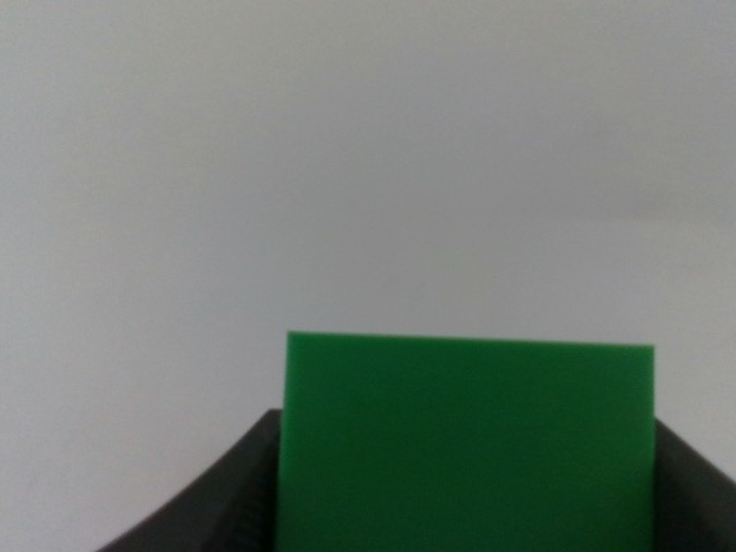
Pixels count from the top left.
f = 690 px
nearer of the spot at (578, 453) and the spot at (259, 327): the spot at (578, 453)
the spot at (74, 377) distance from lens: 27.6 centimetres
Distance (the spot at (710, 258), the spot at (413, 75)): 14.2 centimetres
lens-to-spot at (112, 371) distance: 27.5 centimetres
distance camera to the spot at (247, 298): 27.7 centimetres
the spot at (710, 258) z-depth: 26.8 centimetres
